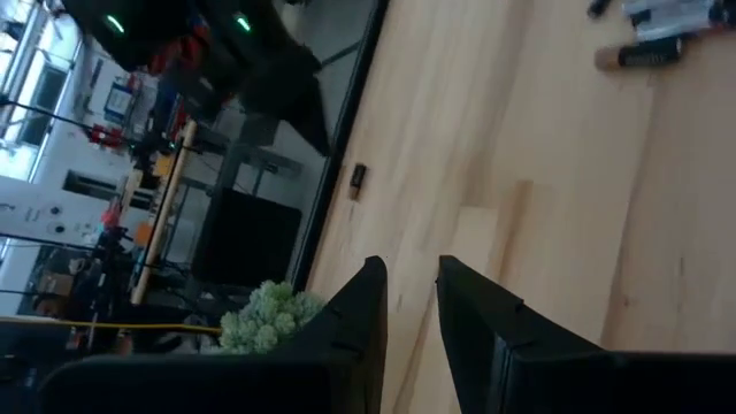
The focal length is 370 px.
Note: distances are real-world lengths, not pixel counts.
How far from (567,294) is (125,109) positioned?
484.2 centimetres

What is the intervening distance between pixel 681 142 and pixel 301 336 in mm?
252

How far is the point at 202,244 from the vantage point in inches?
91.69

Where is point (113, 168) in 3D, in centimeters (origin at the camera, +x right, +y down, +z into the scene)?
(-260.9, -42.5, 374.3)

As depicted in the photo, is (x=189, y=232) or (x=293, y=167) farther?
(x=293, y=167)

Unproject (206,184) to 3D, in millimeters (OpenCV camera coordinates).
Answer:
(-1224, -192, 2770)

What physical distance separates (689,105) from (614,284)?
0.374 ft

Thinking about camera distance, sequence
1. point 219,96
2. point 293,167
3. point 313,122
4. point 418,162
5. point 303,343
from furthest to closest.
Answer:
point 293,167 > point 418,162 > point 313,122 > point 219,96 > point 303,343

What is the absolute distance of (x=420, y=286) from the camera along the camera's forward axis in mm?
351

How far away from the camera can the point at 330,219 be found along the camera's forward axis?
530 millimetres

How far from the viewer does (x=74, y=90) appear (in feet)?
12.407

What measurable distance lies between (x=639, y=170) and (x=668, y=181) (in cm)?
1.7

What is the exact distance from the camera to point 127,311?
2.399 metres

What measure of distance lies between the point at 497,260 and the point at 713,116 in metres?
0.156

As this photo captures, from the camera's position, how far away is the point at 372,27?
0.569 m

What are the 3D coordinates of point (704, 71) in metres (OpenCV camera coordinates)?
(0.195, -0.081, 0.215)

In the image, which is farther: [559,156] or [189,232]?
[189,232]

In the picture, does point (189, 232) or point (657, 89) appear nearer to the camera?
point (657, 89)

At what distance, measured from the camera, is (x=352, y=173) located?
20.37 inches

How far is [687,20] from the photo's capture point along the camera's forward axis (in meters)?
0.220

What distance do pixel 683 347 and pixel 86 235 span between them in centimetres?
458.2

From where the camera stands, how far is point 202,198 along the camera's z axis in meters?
2.752

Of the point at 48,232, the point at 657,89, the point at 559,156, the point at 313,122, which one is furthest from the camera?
the point at 48,232
